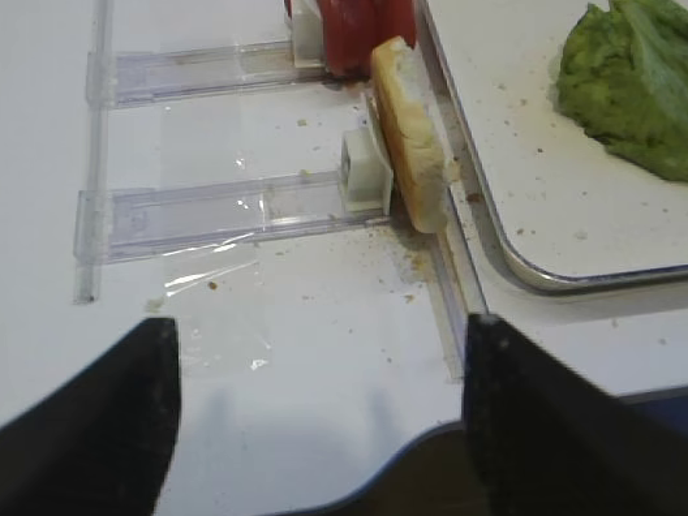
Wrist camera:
### Between pixel x=179, y=297 and pixel x=455, y=4, what's the distance (cm)? Leave out the unit.
26

### Camera-to-pixel x=442, y=301 range (cm)? Leave out the unit.
30

### Pixel x=179, y=297 and pixel x=61, y=493: which is further from the camera?
pixel x=179, y=297

### What distance separates pixel x=379, y=404 from the camera (cm)? Leave out the unit.
28

